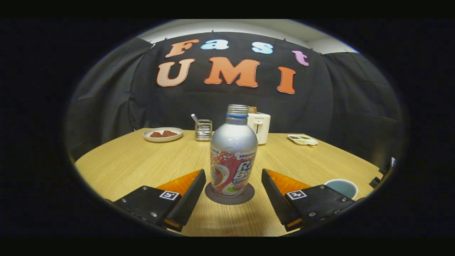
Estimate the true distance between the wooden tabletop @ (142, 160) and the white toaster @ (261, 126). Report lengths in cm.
45.6 centimetres
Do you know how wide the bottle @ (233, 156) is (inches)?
2.4 inches
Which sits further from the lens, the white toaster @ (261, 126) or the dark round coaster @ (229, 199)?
The white toaster
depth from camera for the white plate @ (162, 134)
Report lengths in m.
0.503 metres
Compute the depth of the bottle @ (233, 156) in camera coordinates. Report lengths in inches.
5.4 inches
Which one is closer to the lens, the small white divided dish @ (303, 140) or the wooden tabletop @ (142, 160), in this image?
The wooden tabletop
